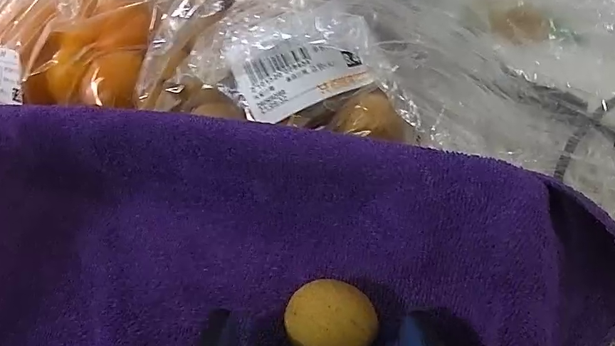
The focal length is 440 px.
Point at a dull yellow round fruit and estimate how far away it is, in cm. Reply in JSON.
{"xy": [329, 317], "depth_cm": 11.4}
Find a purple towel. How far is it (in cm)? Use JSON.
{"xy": [80, 240], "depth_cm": 15.5}
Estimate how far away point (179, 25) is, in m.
0.168
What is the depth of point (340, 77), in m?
0.148
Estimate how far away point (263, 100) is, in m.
0.151
